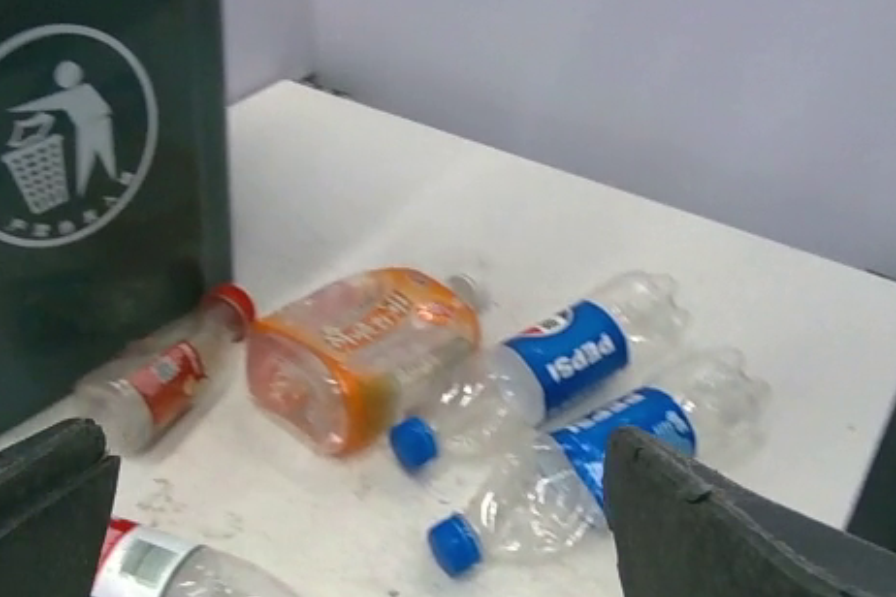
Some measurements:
[request] After rotating the image 360 degrees, does the orange bottle located at (x=359, y=347) appear to the left of the blue-labelled bottle located at (x=532, y=512)?
[reply] Yes.
[request] To move the view from the blue-labelled bottle located at (x=532, y=512) over to the orange bottle located at (x=359, y=347), should the frame pan left or right?
[reply] Left.
